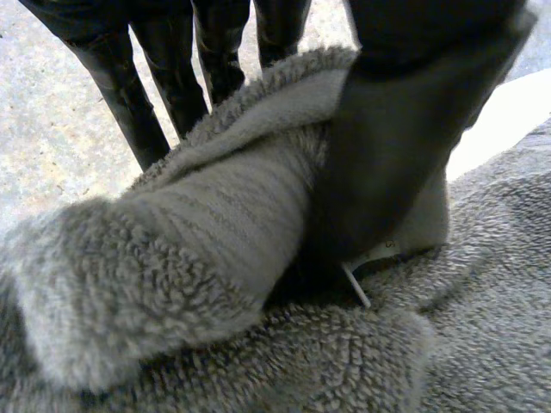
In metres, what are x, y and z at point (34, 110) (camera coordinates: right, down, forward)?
(-0.325, -0.133, 0.449)

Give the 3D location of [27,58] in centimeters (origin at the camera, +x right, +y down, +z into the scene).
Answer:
(-33.0, -20.1, 44.5)

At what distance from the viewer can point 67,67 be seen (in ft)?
1.515

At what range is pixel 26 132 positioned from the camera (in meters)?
0.447

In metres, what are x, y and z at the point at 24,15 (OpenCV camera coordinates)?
(-0.332, -0.256, 0.443)

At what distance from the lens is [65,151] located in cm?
46.5

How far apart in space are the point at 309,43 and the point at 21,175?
49.1cm

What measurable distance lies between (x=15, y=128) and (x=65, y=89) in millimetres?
82

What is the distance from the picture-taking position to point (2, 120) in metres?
0.437

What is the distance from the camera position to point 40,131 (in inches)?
17.84

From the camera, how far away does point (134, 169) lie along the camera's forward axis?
1.633 feet

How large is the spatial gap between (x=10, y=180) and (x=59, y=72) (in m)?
0.160

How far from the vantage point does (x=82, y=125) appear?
47.1 centimetres

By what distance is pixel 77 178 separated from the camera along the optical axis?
471mm

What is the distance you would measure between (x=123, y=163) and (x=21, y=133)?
129mm

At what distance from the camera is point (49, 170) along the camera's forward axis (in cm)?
45.8

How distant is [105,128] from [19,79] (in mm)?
116

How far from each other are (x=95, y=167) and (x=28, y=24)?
20.1 cm
